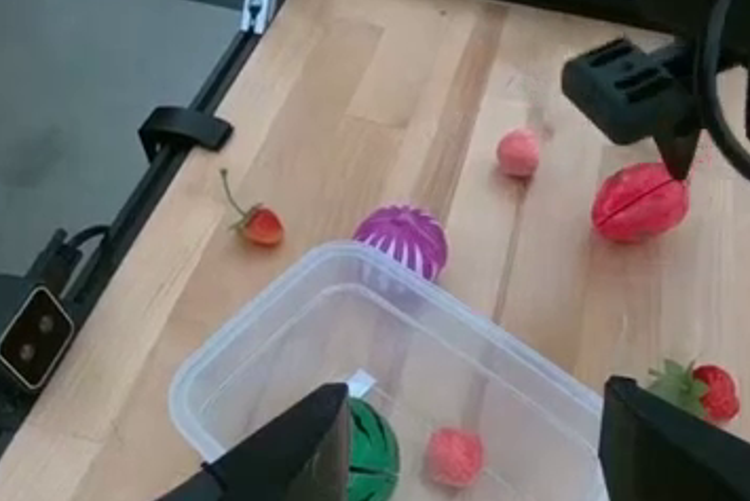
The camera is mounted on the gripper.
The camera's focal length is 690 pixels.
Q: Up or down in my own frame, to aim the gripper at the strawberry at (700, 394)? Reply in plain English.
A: Go down.
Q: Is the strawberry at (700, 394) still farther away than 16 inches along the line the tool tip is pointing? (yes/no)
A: No.
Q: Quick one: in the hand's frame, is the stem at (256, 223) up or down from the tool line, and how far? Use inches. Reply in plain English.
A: It's 1.9 inches down.
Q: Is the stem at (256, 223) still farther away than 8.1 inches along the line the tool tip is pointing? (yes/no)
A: Yes.
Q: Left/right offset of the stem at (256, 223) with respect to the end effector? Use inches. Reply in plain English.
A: It comes to 3.9 inches left.
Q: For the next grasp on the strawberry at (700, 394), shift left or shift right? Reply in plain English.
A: It's right for the strawberry at (700, 394).
